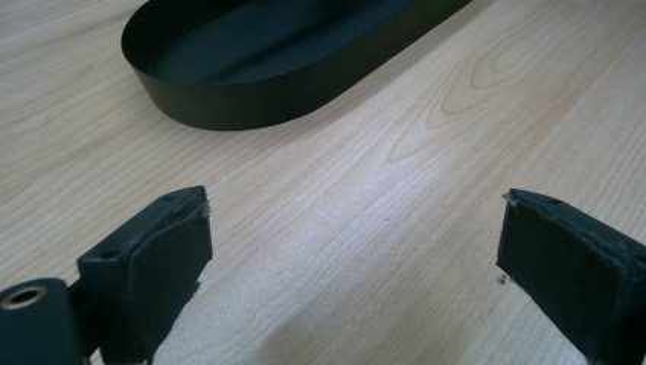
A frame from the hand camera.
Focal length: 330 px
The camera's distance to the surface at <578, 260> comes out to 0.066 metres.
The image puts the surface at <506, 295> at a depth of 0.121 metres.
Out of the surface at <520, 342> and the surface at <307, 233>, closest to the camera is the surface at <520, 342>.
Between the surface at <307, 233> and the surface at <239, 292>, the distance is 0.036 metres.
Relative to the camera, the surface at <239, 292> sits at a depth of 0.131 metres.
From the viewpoint of this photo, the surface at <601, 29> is 0.215 metres away.
